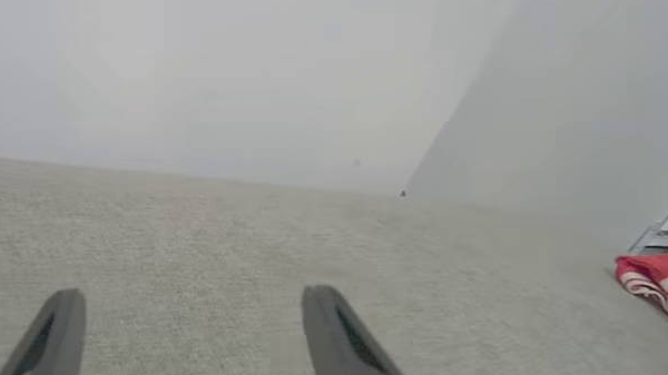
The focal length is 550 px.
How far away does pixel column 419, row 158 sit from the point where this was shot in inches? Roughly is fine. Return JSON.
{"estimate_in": 27}
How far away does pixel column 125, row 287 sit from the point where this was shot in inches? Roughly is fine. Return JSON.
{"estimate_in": 7}
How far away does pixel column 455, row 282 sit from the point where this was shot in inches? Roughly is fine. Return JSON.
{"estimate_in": 12}
